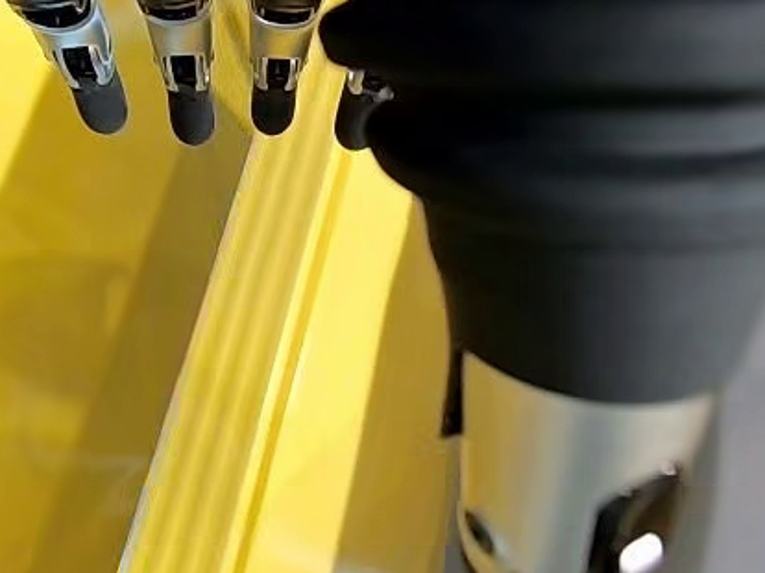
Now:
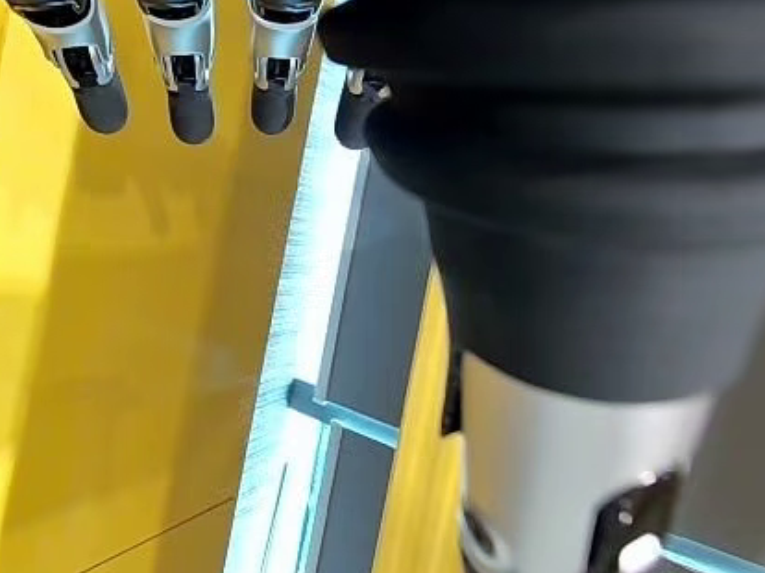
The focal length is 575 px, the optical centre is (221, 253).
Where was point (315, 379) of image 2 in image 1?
hidden
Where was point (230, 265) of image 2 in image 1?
[137, 331]
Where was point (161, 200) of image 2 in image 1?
[77, 251]
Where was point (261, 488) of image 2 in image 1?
out of view
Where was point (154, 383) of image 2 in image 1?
[41, 429]
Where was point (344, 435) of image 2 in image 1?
hidden
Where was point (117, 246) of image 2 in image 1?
[26, 281]
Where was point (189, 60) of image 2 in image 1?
on the gripper
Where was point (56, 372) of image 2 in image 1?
out of view
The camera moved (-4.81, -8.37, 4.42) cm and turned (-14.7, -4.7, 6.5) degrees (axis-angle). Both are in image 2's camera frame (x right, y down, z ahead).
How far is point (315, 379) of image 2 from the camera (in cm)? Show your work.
In image 1: hidden, so can't triangulate
Depth by eye ≈ 103.1 cm
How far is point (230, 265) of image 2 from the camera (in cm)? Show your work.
In image 1: (137, 331)
Lens distortion: small
Corrected for the turn = (137, 331) rotated by (14.7, 4.7, -6.5) degrees = (186, 189)
Shift in y = 189 − 265 = -76 px
Pixels from centre = 189 − 253 = -64 px
Depth = (focal length × move down − pixels from centre × move ahead) ÷ shift = (575 × (-8.37) − (-64) × 4.42) ÷ (-76) = (-4812.75 − (-282.88)) ÷ (-76) = -4529.87 ÷ (-76) = 59.6 cm
